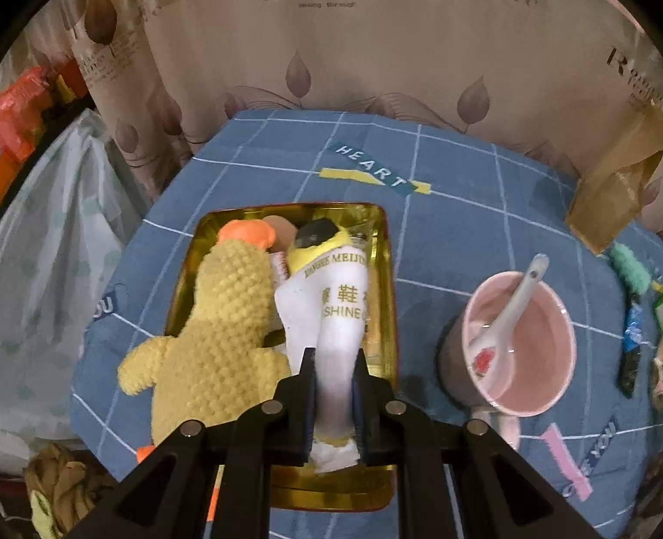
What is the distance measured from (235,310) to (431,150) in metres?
0.327

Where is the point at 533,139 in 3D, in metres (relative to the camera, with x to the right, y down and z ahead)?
(0.332, -0.220, 0.306)

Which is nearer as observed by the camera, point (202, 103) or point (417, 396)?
point (417, 396)

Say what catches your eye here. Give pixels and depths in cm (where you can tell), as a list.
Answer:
- white spoon (511, 315): 15.7 cm
- yellow knitted duck (225, 315): 15.3 cm
- blue checked tablecloth (467, 228): 26.3 cm
- gold tray (387, 289): 18.8 cm
- pink mug (532, 354): 15.8 cm
- white shoe-shine cloth (337, 297)

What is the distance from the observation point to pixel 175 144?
53.6cm

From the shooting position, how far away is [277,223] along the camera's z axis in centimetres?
23.0

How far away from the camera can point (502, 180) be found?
29.9 centimetres

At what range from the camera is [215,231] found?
244mm

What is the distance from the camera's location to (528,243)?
0.248 m

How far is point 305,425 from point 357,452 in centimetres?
12.4

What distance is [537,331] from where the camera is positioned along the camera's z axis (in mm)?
155

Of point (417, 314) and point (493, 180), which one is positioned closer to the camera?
point (417, 314)

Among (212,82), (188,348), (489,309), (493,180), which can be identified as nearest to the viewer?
(188,348)

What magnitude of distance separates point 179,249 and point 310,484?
277 millimetres

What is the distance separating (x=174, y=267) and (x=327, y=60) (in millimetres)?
366

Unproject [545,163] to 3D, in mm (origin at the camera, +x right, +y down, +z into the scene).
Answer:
(371, -191, 324)

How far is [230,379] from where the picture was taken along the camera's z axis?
0.438 feet

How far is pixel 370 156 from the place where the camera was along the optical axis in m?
0.328
